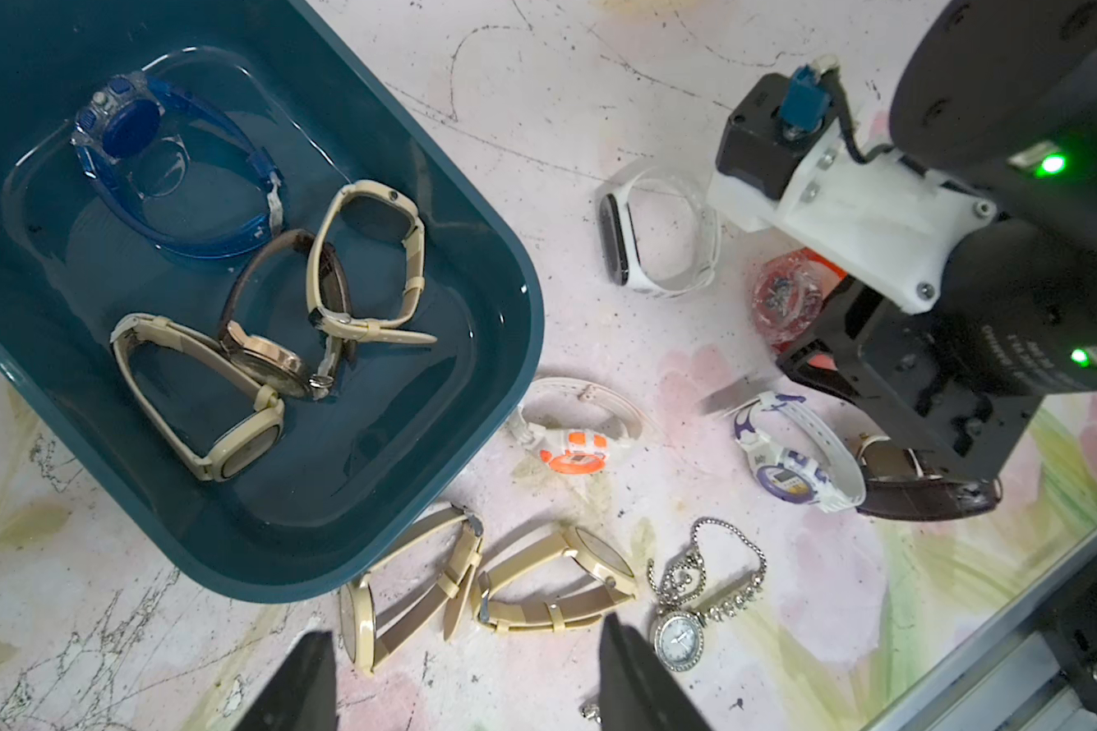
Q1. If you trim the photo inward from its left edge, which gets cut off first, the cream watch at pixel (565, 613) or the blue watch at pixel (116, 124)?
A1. the blue watch

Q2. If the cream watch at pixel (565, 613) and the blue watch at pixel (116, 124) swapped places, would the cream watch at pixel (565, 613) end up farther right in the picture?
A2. no

